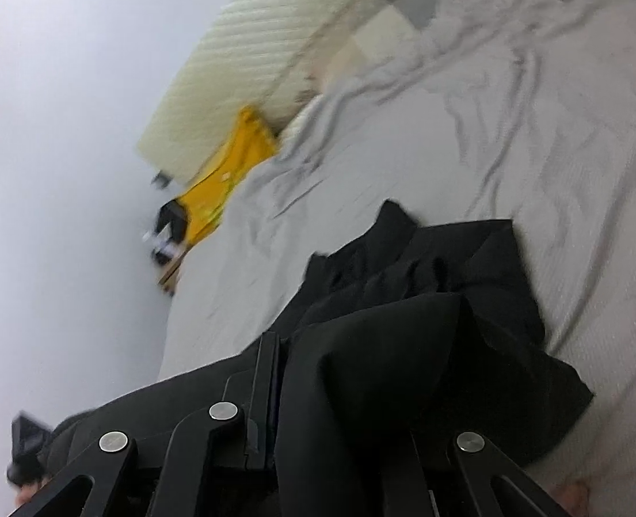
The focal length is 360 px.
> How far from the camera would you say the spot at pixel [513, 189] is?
Roughly 0.421 metres.
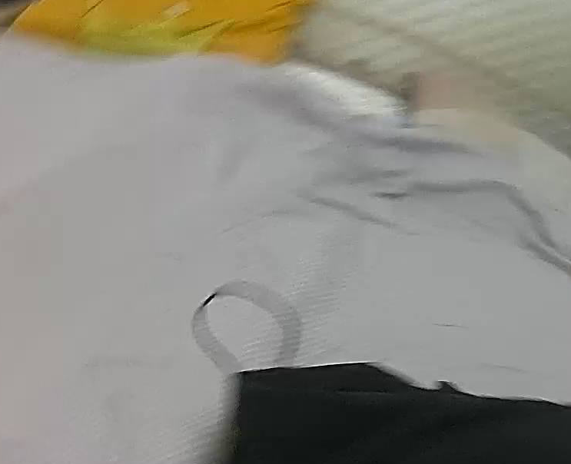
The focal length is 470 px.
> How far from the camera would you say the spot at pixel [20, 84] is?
Roughly 0.667 metres.
